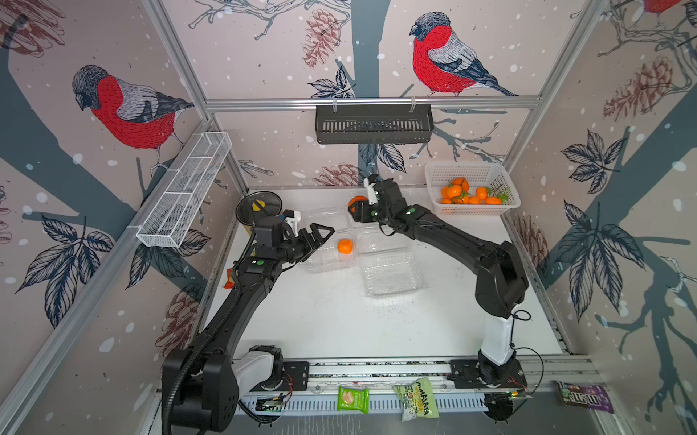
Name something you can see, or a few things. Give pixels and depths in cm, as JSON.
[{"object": "reddish orange right container", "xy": [463, 182], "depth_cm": 114.3}, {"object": "black hanging wire basket", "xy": [404, 123], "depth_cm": 95.6}]
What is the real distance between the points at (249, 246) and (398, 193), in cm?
38.9
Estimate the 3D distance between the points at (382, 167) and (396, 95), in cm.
33.2
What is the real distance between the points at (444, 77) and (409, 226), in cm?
59.5
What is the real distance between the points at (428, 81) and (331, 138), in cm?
39.3
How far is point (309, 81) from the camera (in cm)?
91.4
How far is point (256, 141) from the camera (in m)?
1.097
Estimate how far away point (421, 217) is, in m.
0.643
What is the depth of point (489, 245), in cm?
53.2
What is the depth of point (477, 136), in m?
1.082
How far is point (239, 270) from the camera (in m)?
0.572
